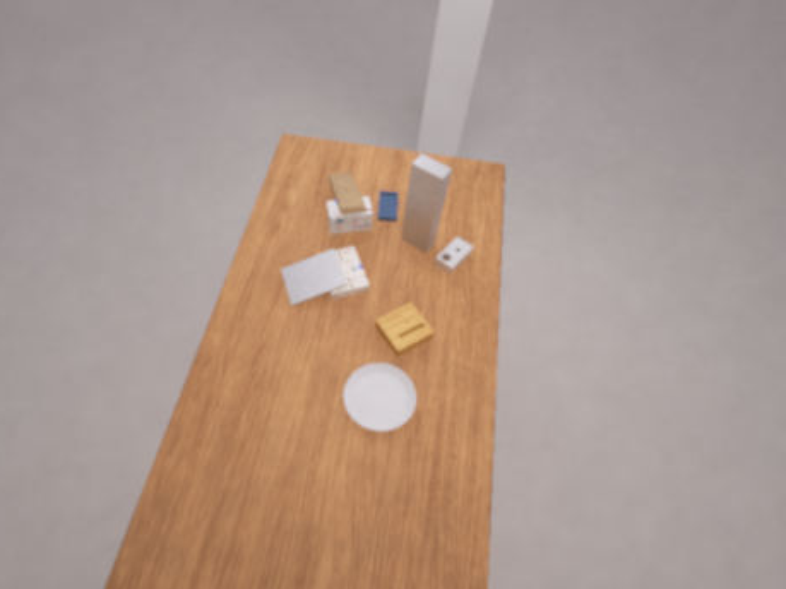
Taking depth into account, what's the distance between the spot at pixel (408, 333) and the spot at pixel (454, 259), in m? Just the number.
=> 0.21
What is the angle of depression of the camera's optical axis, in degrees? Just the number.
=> 55
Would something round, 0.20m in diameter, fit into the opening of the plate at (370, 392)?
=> no
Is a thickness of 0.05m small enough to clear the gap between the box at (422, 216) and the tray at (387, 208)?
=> no
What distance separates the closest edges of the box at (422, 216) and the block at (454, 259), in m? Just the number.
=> 0.03
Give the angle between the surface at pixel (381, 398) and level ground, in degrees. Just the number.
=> 0
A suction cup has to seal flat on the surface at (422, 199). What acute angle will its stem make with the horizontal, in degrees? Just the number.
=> 0
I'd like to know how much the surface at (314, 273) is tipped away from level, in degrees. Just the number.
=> 14
